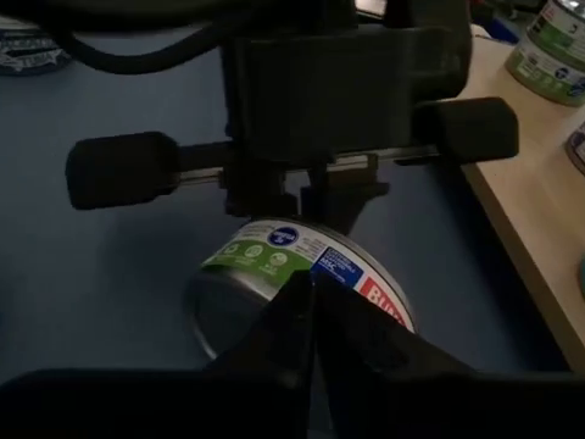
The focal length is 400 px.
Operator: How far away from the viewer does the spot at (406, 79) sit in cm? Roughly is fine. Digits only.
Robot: 12
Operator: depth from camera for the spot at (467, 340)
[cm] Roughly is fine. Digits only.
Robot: 22
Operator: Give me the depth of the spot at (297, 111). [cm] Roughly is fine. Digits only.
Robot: 12
